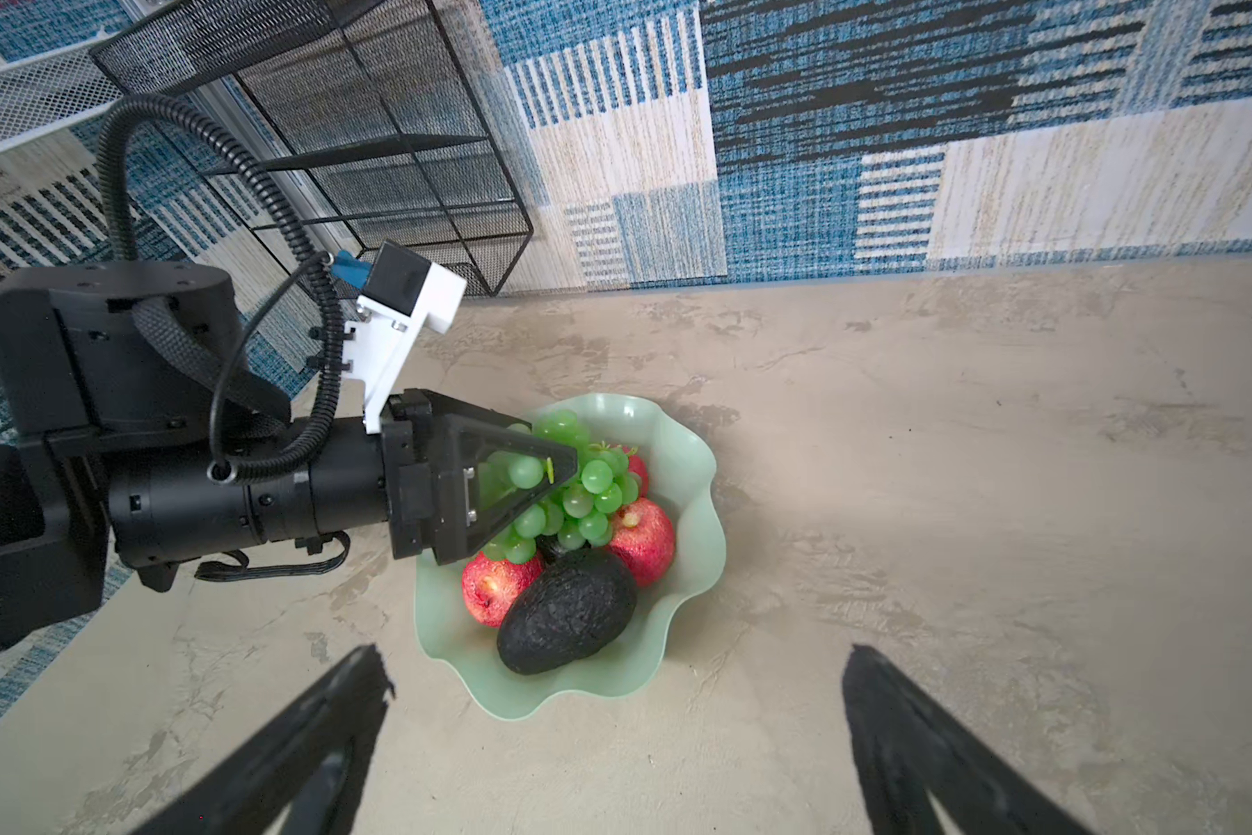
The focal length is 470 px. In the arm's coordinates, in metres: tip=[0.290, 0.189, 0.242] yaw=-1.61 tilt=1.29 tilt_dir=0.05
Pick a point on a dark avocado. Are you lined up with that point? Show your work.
Dark avocado: pixel (568, 611)
Where the gripper would land if it went straight down: below the image
Offset right in the image ≈ -0.067 m
Offset up in the image ≈ 0.088 m
Image right, in the arm's axes = (cos(yaw), sin(yaw)) = (cos(-1.61), sin(-1.61)) = (-0.039, -0.999)
Image up, in the arm's axes = (-sin(yaw), cos(yaw)) = (0.999, -0.039)
Move = offset right × image right + offset up × image up = -0.067 × (-0.039, -0.999) + 0.088 × (0.999, -0.039) = (0.091, 0.064) m
New position = tip + move = (0.290, 0.189) + (0.091, 0.064) = (0.381, 0.253) m
Distance to move = √(0.091² + 0.064²) = 0.111 m
Lined up (within 0.02 m)? 0.111 ≥ 0.02, so no
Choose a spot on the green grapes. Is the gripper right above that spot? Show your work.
Green grapes: pixel (582, 491)
Where the gripper would land if it went straight down: below the image
Offset right in the image ≈ -0.056 m
Offset up in the image ≈ 0.154 m
Image right, in the arm's axes = (cos(yaw), sin(yaw)) = (cos(-1.61), sin(-1.61)) = (-0.039, -0.999)
Image up, in the arm's axes = (-sin(yaw), cos(yaw)) = (0.999, -0.039)
Move = offset right × image right + offset up × image up = -0.056 × (-0.039, -0.999) + 0.154 × (0.999, -0.039) = (0.156, 0.050) m
New position = tip + move = (0.290, 0.189) + (0.156, 0.050) = (0.446, 0.239) m
Distance to move = √(0.156² + 0.050²) = 0.164 m
Lined up (within 0.02 m)? 0.164 ≥ 0.02, so no
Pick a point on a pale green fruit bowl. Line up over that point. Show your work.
Pale green fruit bowl: pixel (692, 463)
Where the gripper would land if it went straight down: below the image
Offset right in the image ≈ 0.014 m
Offset up in the image ≈ 0.187 m
Image right, in the arm's axes = (cos(yaw), sin(yaw)) = (cos(-1.61), sin(-1.61)) = (-0.039, -0.999)
Image up, in the arm's axes = (-sin(yaw), cos(yaw)) = (0.999, -0.039)
Move = offset right × image right + offset up × image up = 0.014 × (-0.039, -0.999) + 0.187 × (0.999, -0.039) = (0.186, -0.021) m
New position = tip + move = (0.290, 0.189) + (0.186, -0.021) = (0.476, 0.168) m
Distance to move = √(0.186² + (-0.021)²) = 0.187 m
Lined up to begin with (within 0.02 m)? 0.187 ≥ 0.02, so no
